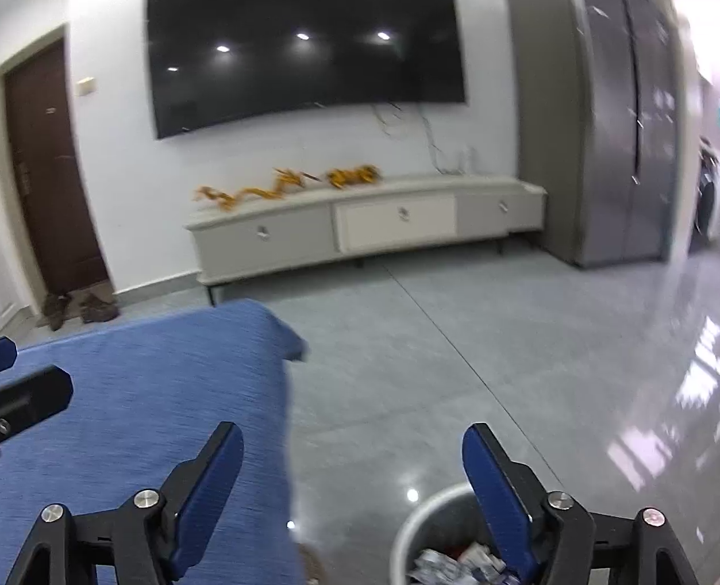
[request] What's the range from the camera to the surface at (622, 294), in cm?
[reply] 140.9
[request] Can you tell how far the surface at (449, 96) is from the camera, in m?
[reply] 1.620
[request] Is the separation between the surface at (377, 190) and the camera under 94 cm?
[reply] No
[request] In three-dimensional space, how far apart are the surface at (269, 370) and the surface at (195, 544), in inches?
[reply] 12.9
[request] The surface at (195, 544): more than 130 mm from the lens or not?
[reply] No
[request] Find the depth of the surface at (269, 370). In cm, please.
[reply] 38.1
